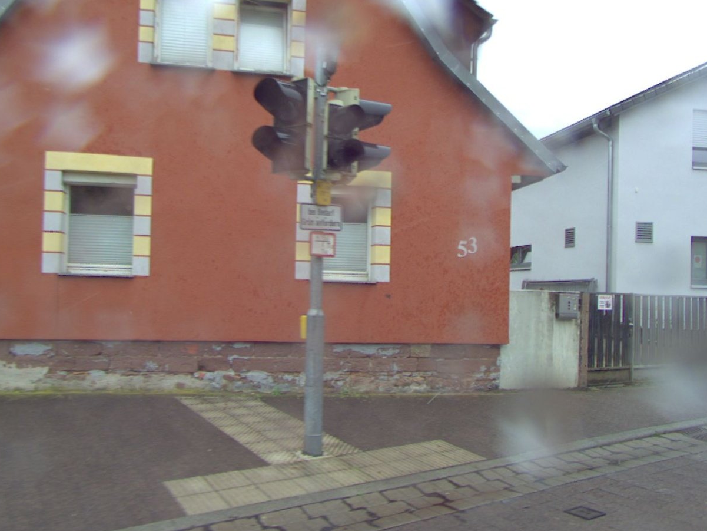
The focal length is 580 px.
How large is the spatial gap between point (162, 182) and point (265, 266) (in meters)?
1.60

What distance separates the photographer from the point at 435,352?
7.82 m

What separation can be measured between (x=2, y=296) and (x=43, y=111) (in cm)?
215

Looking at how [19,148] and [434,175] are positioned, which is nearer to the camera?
[19,148]

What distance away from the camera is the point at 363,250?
7.82 m

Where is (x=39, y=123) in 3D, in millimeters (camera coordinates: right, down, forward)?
(-3700, -1611, 6561)

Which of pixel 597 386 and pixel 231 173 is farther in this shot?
pixel 597 386

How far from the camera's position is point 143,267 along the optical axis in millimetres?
6857

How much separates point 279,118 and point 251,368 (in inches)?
135

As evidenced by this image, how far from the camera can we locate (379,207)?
7.63m

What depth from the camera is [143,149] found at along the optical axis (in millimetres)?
6858

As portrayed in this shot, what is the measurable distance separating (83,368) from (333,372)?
310 centimetres

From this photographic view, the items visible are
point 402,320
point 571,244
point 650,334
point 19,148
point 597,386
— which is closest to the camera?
point 19,148

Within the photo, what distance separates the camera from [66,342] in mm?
6650

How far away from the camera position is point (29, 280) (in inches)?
257

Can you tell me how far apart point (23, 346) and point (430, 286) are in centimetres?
510

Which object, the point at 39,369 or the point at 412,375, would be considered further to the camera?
the point at 412,375

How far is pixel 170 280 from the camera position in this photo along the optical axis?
6.92 meters

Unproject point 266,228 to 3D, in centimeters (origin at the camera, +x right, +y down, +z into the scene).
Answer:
(-109, -44, 723)

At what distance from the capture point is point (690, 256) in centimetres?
1580

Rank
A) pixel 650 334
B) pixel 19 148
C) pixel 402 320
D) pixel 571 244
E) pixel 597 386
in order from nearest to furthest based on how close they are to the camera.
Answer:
pixel 19 148 → pixel 402 320 → pixel 597 386 → pixel 650 334 → pixel 571 244

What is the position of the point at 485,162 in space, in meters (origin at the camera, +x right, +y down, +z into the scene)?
(1.76, -1.32, 7.98)

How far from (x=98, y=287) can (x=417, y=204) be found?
13.7 feet
